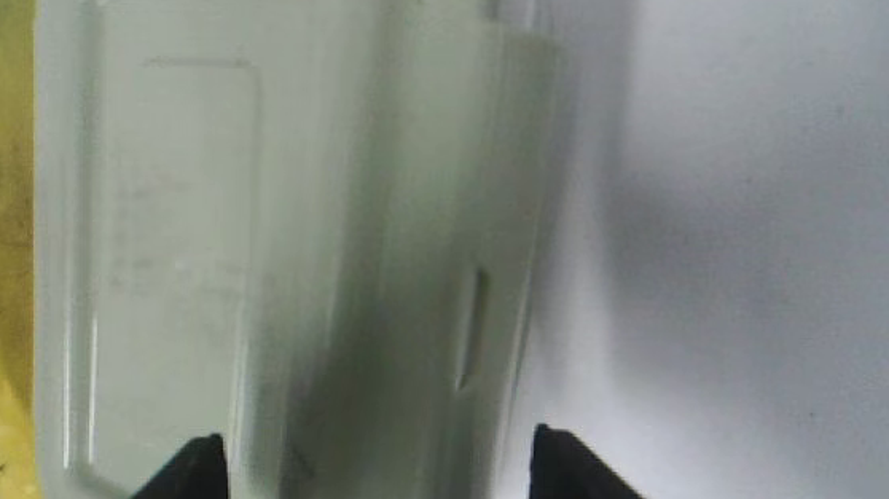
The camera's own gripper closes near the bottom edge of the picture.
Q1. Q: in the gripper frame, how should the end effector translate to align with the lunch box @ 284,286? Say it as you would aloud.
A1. fifteen millimetres to the left, twenty-five millimetres up

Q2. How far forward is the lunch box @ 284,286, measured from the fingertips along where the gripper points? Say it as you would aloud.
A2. twenty-one millimetres

